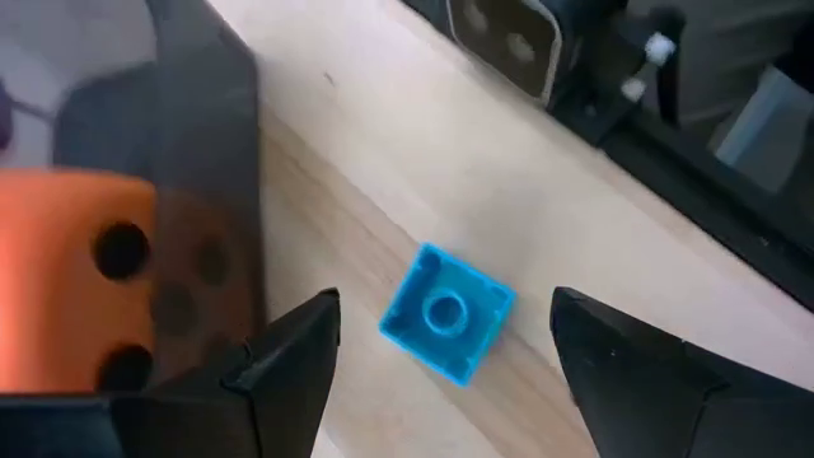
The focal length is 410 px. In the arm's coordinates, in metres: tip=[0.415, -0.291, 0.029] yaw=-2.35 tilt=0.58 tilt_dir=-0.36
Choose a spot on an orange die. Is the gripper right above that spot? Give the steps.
Orange die: at (96, 272)
Going straight down, the gripper lands at: (463, 304)
Gap right in the image ~ -0.081 m
Gap up in the image ~ 0.008 m
Image right, in the arm's axes = (cos(yaw), sin(yaw)) = (cos(-2.35), sin(-2.35)) = (-0.703, -0.711)
Image up, in the arm's axes = (-sin(yaw), cos(yaw)) = (0.711, -0.703)
Move = gap right * image right + gap up * image up = -0.081 * (-0.703, -0.711) + 0.008 * (0.711, -0.703) = (0.063, 0.052) m
Target = tip + move = (0.415, -0.291) + (0.063, 0.052) = (0.478, -0.239) m
Distance to move = sqrt(0.063**2 + 0.052**2) = 0.082 m
Lined up (within 0.02 m)? 0.082 >= 0.02, so no
